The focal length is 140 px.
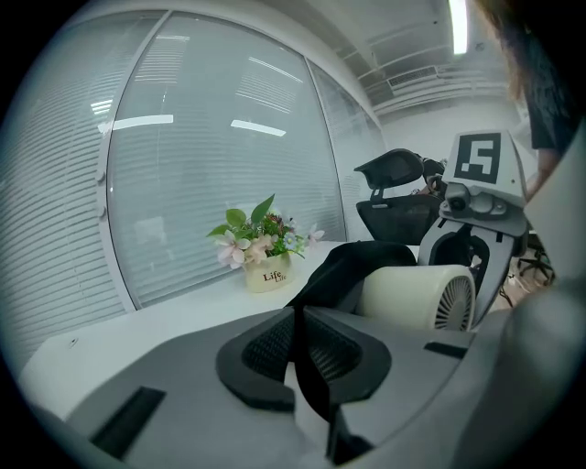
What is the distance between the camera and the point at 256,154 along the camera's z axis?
1.656ft

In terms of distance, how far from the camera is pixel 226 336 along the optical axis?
2.29 inches

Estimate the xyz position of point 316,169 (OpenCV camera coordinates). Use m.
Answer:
(0.126, -0.376, 0.744)

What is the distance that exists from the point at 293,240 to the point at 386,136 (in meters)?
3.367

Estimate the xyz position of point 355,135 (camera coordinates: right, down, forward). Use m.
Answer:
(0.630, -1.032, 1.169)

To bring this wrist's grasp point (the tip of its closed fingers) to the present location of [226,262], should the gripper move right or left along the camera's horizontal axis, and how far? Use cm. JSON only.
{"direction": "left", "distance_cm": 13.9}

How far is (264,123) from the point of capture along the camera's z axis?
51.7 cm

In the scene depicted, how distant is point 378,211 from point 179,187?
81.5 cm

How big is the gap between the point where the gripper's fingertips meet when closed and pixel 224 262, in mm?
200

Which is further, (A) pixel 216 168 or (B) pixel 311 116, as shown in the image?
(B) pixel 311 116

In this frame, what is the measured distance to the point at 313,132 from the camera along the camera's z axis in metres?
0.735

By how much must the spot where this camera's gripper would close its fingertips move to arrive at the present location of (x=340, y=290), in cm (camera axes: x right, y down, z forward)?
(3.3, -0.3, 0.5)

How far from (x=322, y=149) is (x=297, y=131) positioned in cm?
21.9

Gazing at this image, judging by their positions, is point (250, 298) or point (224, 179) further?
point (224, 179)

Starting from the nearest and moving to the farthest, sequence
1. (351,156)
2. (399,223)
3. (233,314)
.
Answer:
1. (233,314)
2. (399,223)
3. (351,156)

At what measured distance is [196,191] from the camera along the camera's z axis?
368 millimetres

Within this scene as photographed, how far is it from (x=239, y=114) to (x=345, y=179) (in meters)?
0.783

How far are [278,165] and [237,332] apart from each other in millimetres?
633

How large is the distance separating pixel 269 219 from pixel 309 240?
0.126 m

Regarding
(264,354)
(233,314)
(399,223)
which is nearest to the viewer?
(264,354)

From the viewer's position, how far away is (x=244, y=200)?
0.482 m

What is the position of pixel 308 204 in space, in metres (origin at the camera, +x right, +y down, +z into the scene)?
(0.070, -0.157, 0.699)

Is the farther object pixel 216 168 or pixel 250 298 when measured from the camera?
pixel 216 168

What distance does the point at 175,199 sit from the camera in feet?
1.072

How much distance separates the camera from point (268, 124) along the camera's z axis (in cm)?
53.3

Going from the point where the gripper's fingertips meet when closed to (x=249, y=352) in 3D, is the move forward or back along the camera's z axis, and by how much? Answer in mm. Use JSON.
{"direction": "back", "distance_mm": 56}

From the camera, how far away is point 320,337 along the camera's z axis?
0.266ft
